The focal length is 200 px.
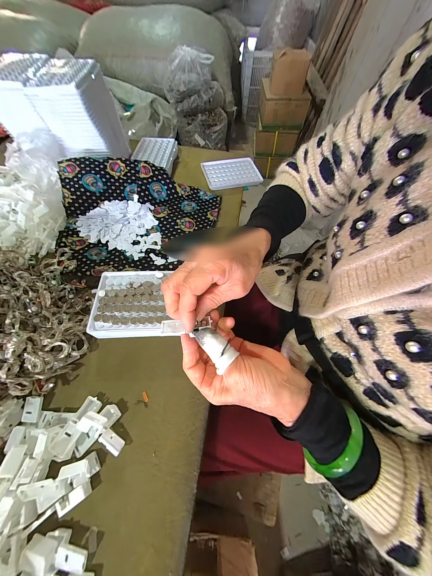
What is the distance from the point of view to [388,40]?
0.699m

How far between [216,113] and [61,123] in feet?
4.431

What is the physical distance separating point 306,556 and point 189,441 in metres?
0.927

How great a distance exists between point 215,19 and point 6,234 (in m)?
2.630

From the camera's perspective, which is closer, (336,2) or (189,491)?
(189,491)

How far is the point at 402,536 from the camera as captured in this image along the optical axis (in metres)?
0.172

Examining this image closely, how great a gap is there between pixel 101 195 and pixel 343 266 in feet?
1.374

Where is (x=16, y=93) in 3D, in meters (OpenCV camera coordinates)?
(-0.329, -0.321, 0.325)

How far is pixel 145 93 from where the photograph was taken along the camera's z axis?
4.773 ft

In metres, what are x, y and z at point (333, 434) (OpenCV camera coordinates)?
(0.114, 0.141, 0.189)

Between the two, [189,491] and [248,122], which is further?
[248,122]

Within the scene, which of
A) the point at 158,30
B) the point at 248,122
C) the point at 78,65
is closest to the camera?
the point at 78,65

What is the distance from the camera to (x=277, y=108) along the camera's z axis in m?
1.324

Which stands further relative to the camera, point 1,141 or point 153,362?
point 1,141

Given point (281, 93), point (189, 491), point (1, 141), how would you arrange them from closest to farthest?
point (189, 491) → point (1, 141) → point (281, 93)

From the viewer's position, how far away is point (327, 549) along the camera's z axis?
0.689 m

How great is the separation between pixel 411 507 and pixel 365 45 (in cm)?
150.9

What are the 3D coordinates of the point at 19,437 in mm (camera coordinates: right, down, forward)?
(-216, 164, 216)

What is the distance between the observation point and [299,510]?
2.384 ft

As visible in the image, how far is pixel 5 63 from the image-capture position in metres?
0.344

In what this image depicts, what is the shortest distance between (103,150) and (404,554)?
680mm

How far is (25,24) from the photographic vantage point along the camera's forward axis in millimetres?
1337

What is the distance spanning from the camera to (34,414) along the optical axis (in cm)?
23.1
